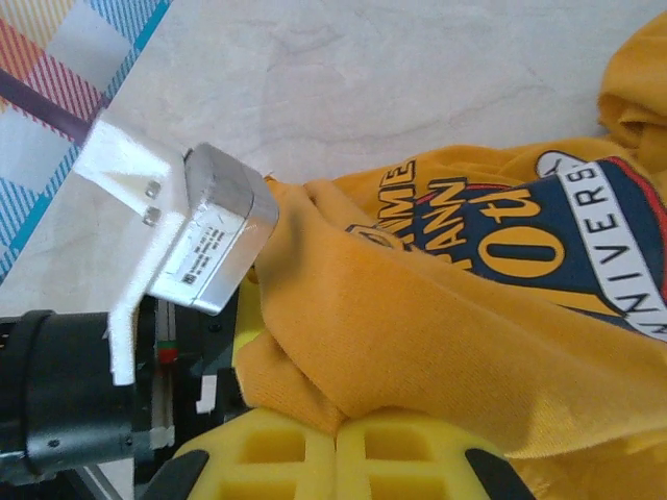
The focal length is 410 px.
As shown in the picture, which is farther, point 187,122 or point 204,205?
point 187,122

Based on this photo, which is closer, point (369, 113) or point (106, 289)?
point (369, 113)

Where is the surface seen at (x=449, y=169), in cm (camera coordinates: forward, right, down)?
(25.9, 7.7, -5.2)

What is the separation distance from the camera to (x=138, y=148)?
0.125 metres

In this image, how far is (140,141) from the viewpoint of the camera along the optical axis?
0.415 feet

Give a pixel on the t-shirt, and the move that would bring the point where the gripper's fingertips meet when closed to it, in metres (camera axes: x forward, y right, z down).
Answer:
(448, 313), offset (-0.008, 0.023, -0.022)

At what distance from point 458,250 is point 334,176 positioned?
0.171 meters

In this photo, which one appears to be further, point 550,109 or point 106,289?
point 106,289

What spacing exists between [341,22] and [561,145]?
0.905ft

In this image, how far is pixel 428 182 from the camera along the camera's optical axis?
260 millimetres

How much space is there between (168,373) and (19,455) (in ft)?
0.160

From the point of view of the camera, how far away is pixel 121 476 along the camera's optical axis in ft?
1.128

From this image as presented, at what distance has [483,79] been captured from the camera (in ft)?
1.048

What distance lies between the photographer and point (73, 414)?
0.420 ft

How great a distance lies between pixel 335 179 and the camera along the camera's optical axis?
1.052 feet

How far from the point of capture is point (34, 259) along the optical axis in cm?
51.3

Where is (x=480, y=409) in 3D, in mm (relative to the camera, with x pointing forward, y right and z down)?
(79, 29, 31)

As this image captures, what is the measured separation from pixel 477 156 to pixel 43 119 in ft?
1.906
